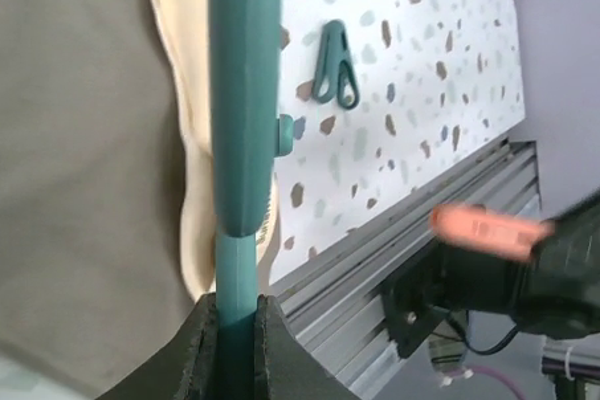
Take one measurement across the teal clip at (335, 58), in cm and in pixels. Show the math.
Real size ≈ 5.0 cm
Opposite edges: (335, 20), (335, 96)
Apparent size = 96 − 20 = 76 px
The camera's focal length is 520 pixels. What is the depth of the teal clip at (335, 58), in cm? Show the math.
Depth = focal length × real size ÷ apparent size = 520 × 5.0 ÷ 76 = 34.2 cm
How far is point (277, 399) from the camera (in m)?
0.078
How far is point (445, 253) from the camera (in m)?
0.451
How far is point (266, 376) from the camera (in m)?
0.088
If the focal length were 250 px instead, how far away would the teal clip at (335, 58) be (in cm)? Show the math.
Depth = focal length × real size ÷ apparent size = 250 × 5.0 ÷ 76 = 16.4 cm
